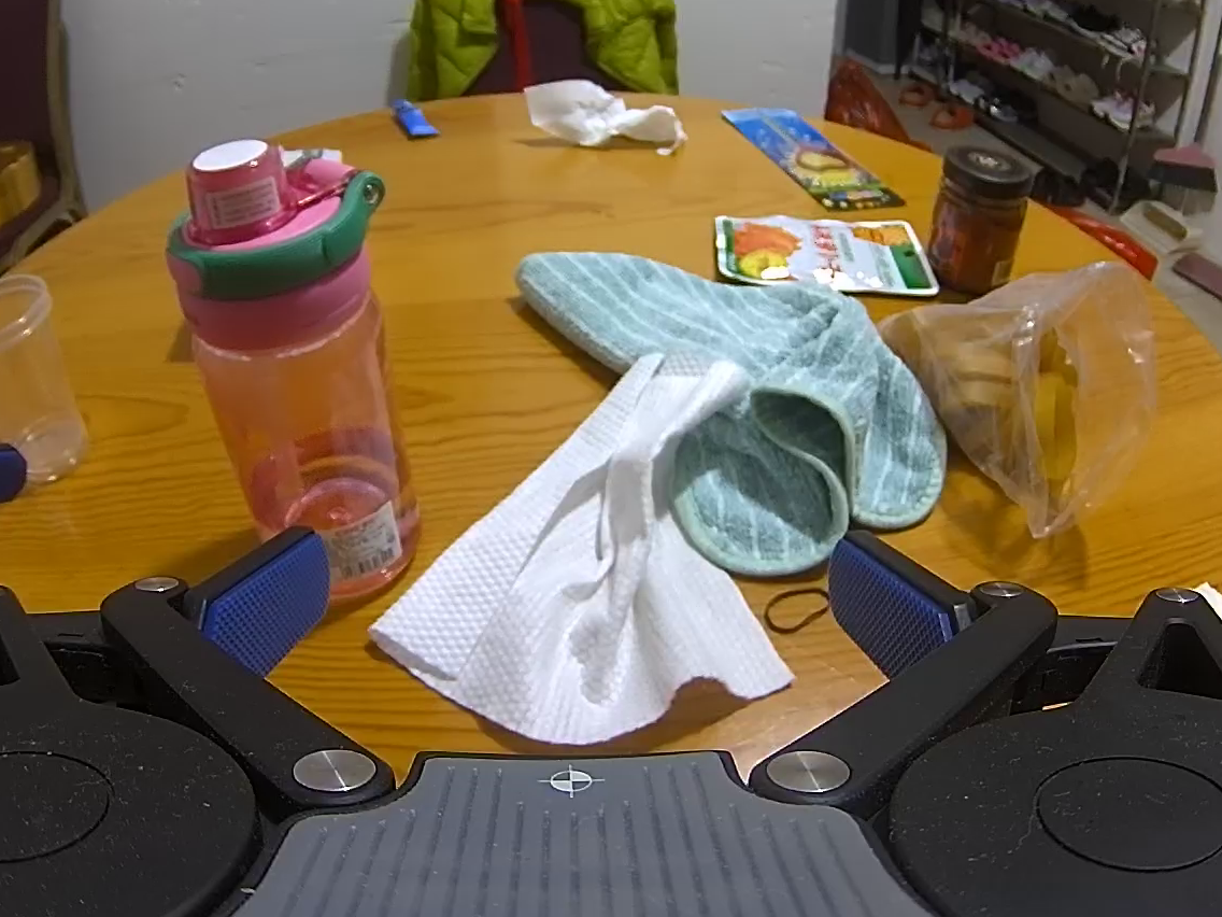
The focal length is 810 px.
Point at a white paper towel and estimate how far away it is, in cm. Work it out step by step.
Location: (577, 111)
Edges: (525, 94), (680, 143)
Span in pixels = √((680 − 525)² + (143 − 94)²) = 163 px
Physical span ≈ 15.8 cm
Distance from the camera = focal length × physical span / span in pixels = 810 × 15.8 / 163 = 78.5 cm
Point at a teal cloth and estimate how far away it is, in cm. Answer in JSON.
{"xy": [834, 432], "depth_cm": 35.5}
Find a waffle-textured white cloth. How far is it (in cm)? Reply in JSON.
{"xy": [571, 611], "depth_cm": 32.1}
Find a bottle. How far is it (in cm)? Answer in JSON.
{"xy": [267, 257], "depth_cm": 24.0}
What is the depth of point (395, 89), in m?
1.75
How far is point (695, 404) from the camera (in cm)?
35.6
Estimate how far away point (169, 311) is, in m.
0.53
